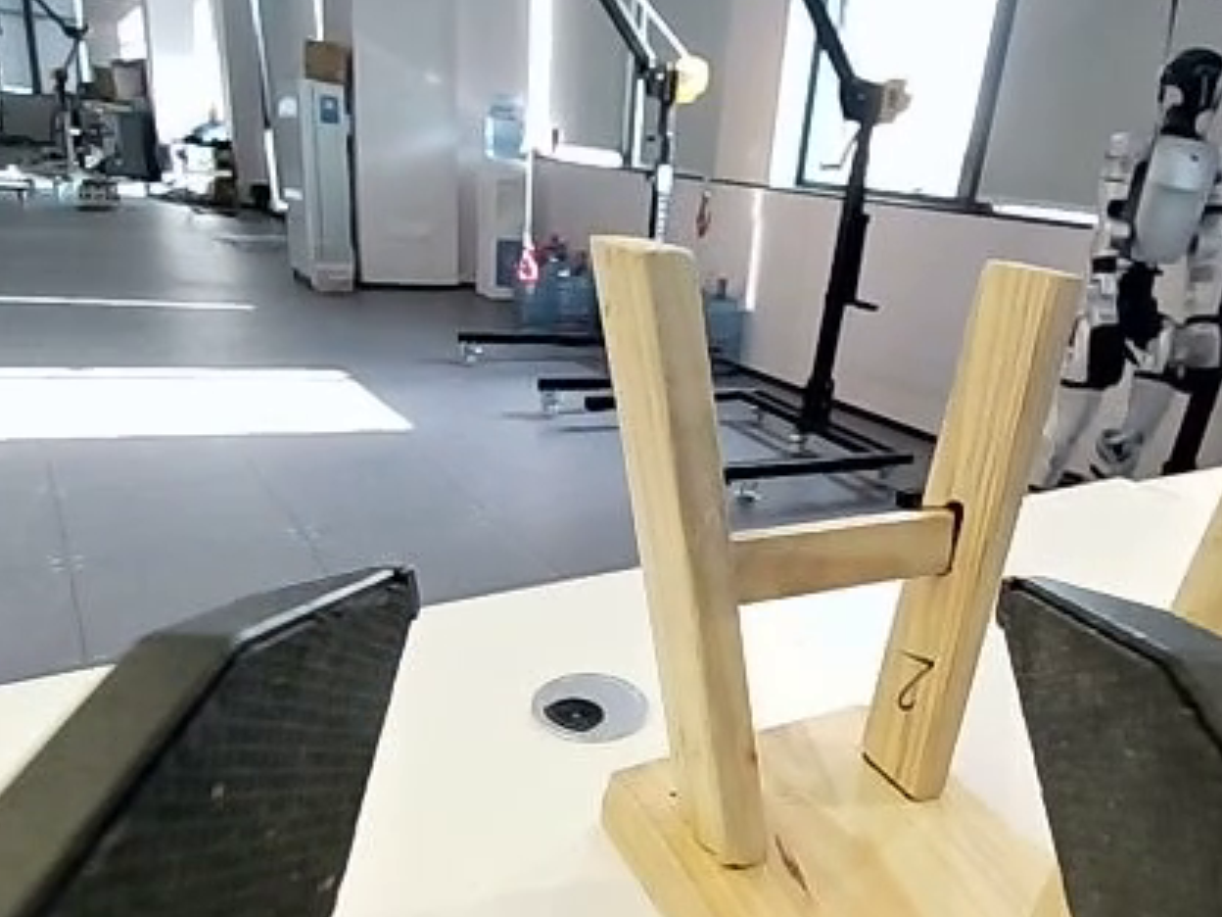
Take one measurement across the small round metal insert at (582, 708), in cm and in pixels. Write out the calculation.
Real span ≈ 5.4 cm
Edges: (533, 708), (644, 708)
Apparent span = 644 - 533 = 111 px
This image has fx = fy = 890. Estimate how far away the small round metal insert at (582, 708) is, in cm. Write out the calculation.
Distance = focal length · real span / apparent span = 890 · 5.4 / 111 = 43.3 cm
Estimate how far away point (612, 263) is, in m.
0.22
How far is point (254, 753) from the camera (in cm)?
6.8
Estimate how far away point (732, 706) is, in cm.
27.2
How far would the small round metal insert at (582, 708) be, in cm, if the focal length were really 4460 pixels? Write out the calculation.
Distance = focal length · real span / apparent span = 4460 · 5.4 / 111 = 217.0 cm
